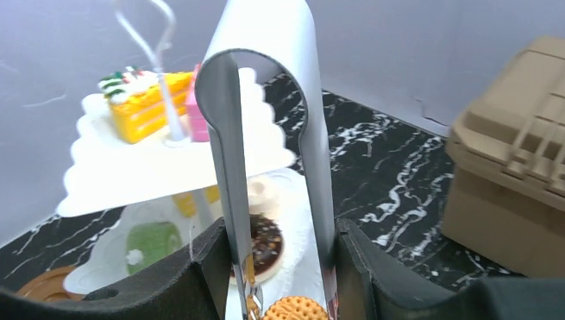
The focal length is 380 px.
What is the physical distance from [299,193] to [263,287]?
0.107 metres

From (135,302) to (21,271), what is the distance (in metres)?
0.582

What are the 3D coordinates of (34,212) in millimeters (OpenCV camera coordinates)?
(-407, 87, 628)

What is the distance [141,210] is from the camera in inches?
14.79

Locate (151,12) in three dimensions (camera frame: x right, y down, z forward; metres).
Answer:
(-0.216, -0.243, 0.644)

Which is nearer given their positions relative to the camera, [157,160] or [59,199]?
[157,160]

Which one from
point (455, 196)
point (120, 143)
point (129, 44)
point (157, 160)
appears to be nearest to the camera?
point (157, 160)

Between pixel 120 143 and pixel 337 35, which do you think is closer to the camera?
pixel 120 143

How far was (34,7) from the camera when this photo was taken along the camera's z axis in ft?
1.733

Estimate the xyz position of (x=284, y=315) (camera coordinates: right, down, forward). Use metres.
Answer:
(0.001, 0.056, 0.132)

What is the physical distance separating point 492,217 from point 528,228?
0.124 ft

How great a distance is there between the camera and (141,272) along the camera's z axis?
0.092 meters

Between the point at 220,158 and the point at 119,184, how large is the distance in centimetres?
16.7

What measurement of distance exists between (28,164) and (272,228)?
46.6 cm

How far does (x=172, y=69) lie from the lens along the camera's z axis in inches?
28.16

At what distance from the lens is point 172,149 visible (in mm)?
283

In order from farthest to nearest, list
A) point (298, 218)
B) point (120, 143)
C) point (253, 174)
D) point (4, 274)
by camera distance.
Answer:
point (4, 274) > point (298, 218) > point (120, 143) > point (253, 174)

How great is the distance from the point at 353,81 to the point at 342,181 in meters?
0.267

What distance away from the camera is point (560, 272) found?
15.44 inches

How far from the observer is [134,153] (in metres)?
0.284

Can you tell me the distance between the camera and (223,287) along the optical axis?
4.96 inches

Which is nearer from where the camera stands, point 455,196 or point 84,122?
point 84,122

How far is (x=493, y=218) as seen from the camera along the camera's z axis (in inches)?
16.18
